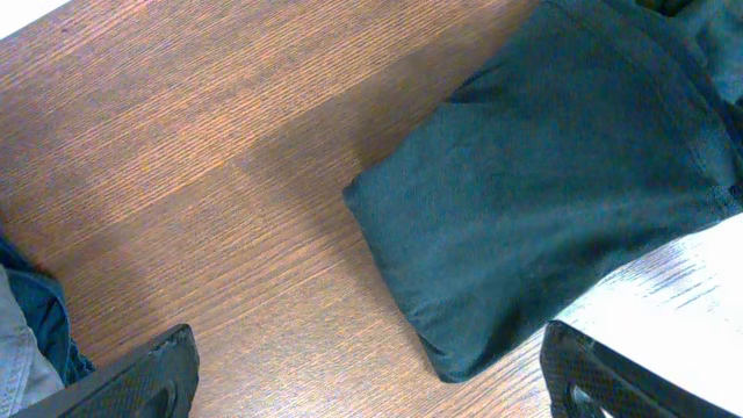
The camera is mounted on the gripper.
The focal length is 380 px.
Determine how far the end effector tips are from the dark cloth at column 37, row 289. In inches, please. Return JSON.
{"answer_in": 10.7}
